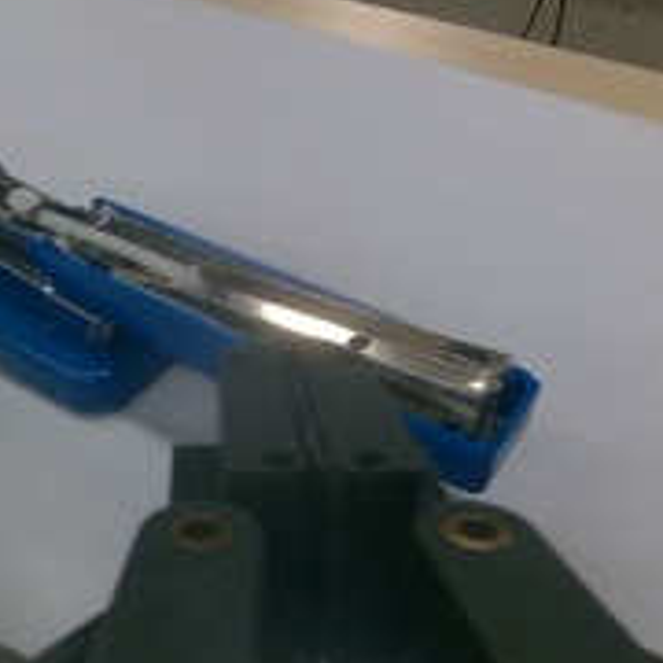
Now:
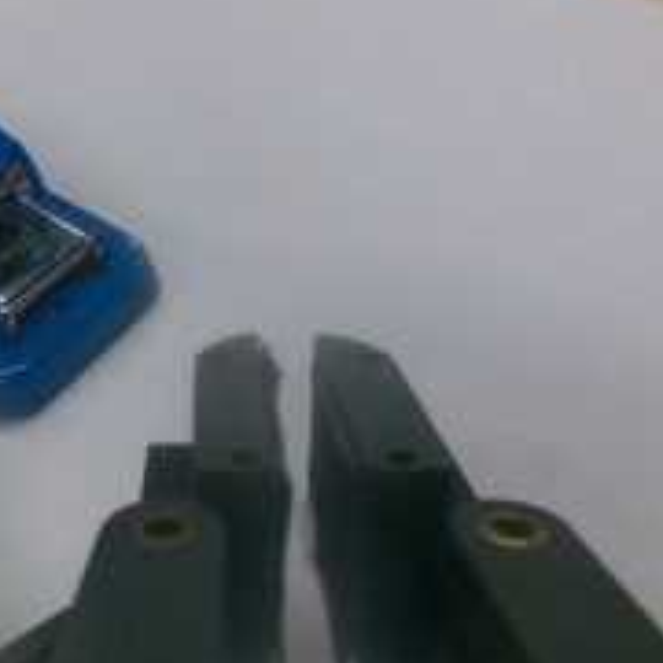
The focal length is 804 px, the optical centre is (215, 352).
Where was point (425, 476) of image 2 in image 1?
on the gripper
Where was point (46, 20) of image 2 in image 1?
[118, 109]
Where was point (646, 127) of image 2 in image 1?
[630, 214]
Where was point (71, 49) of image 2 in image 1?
[141, 134]
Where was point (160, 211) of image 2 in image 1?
hidden
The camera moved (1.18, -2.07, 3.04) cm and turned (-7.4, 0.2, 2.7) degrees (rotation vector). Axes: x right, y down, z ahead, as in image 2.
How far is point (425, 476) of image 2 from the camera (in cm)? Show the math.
In image 1: it moves with the camera, so can't triangulate
Estimated depth ≈ 6.9 cm
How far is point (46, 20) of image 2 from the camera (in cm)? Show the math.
In image 1: (118, 109)
Lens distortion: small
Corrected for the turn = (118, 109) rotated by (7.4, -0.2, -2.7) degrees = (96, -4)
Parallax in x = 96 - 46 = 50 px
Pixels from centre = 96 - 215 = -119 px
Depth = (focal length · move right - pixels from centre · move ahead) / parallax = (804 · 1.18 - (-119) · 3.04) / 50 = (948.72 - (-361.76)) / 50 = 1310.48 / 50 = 26.2 cm
